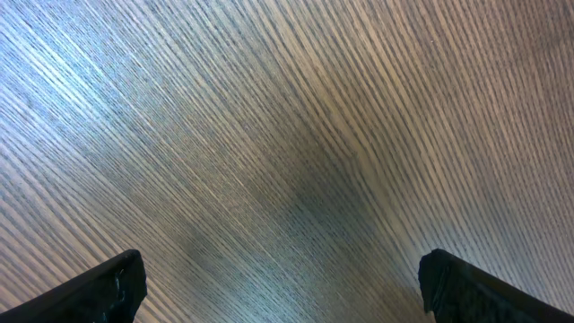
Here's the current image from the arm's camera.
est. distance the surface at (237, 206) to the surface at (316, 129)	5 centimeters
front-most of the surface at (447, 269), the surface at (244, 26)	The surface at (447, 269)
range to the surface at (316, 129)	13 centimeters
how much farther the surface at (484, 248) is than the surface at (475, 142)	2 centimeters
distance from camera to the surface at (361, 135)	13 centimeters
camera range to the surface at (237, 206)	14 centimeters
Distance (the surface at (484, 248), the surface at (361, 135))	9 centimeters
